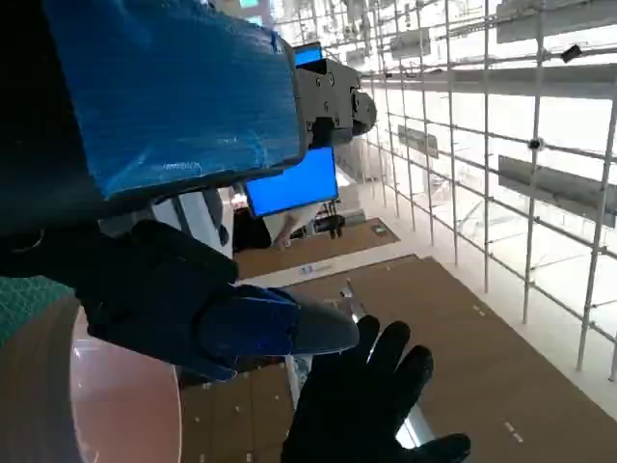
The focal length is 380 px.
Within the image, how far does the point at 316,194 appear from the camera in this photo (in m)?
1.53

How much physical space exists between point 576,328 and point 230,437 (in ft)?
8.36

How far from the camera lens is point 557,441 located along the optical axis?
6.498 ft

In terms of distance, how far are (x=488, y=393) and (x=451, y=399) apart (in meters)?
0.23

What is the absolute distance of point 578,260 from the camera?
9.113ft

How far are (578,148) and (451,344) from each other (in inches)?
64.74

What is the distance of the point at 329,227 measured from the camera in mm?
3113

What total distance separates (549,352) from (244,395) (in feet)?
7.10

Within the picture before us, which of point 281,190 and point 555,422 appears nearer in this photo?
point 281,190

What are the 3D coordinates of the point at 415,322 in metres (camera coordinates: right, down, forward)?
(0.862, 0.703, 2.993)

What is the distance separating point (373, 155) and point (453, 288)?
2737 millimetres

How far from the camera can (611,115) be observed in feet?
7.59

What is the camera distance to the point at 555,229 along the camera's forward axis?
2881mm

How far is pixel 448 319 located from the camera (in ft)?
9.72

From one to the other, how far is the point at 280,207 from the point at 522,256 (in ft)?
8.80

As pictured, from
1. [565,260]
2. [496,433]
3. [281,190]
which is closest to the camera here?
[281,190]

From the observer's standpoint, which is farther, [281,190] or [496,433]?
[496,433]

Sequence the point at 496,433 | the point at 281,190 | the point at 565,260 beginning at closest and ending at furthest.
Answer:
the point at 281,190 < the point at 496,433 < the point at 565,260

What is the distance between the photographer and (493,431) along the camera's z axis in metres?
2.08

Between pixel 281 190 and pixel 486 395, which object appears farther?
pixel 486 395

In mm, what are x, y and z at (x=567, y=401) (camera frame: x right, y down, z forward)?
(1520, 980, 2186)

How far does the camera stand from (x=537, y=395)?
224.1 cm

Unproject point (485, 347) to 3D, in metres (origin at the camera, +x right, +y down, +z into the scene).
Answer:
(1.255, 0.801, 2.646)
